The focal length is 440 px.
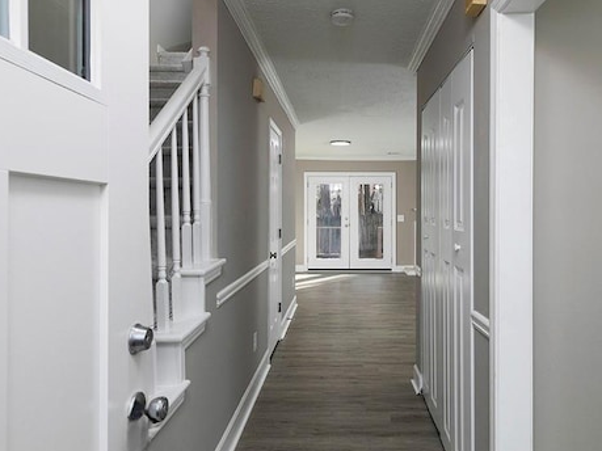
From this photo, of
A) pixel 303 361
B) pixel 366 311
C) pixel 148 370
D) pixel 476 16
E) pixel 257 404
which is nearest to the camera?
pixel 148 370

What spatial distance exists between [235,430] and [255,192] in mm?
1480

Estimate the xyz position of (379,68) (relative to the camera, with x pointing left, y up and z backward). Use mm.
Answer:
(-615, 1216, -3297)

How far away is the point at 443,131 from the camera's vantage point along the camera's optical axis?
2.31 meters

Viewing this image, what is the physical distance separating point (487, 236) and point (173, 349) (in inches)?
48.5

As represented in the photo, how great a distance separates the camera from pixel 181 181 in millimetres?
2213

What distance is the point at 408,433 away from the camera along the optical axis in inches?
101

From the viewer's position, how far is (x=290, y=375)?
3512mm

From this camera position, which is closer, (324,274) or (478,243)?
(478,243)

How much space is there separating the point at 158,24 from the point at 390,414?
3.02m

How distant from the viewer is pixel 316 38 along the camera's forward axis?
275 cm

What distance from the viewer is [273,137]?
3.91m

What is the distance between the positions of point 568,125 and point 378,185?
750 centimetres

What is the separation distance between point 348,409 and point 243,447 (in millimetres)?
750

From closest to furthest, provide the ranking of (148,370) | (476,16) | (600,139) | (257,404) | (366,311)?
1. (148,370)
2. (600,139)
3. (476,16)
4. (257,404)
5. (366,311)

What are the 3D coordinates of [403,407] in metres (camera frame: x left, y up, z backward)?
(-0.69, -1.20, -2.90)

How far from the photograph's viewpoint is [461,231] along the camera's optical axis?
6.58 ft

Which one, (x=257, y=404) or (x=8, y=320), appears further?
(x=257, y=404)

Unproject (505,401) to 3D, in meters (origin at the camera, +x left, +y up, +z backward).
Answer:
(-0.73, -0.63, -1.52)

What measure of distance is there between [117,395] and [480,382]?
1464mm

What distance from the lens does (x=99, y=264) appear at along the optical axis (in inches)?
28.9

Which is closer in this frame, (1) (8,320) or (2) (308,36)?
(1) (8,320)

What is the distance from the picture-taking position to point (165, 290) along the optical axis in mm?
1658
